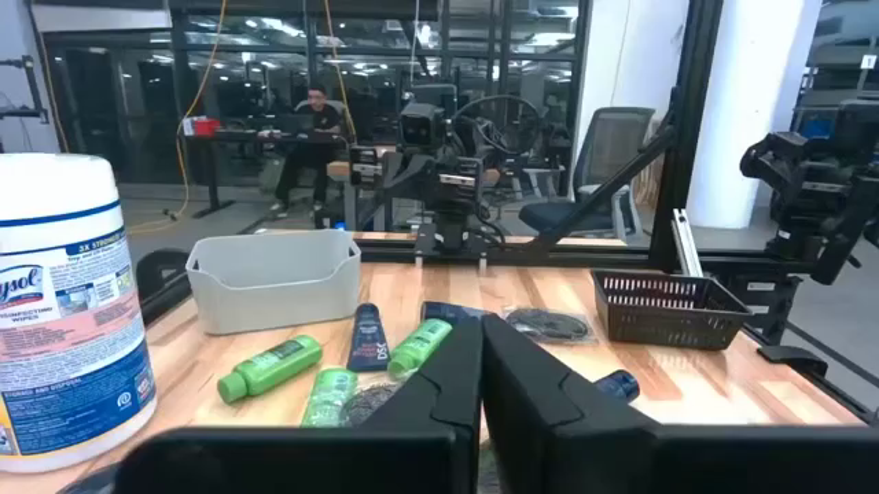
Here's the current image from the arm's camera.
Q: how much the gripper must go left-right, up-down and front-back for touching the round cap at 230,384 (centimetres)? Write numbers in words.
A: left: twenty centimetres, down: nineteen centimetres and forward: twenty-three centimetres
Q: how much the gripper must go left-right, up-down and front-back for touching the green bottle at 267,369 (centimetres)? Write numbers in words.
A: left: seventeen centimetres, down: nineteen centimetres and forward: twenty-five centimetres
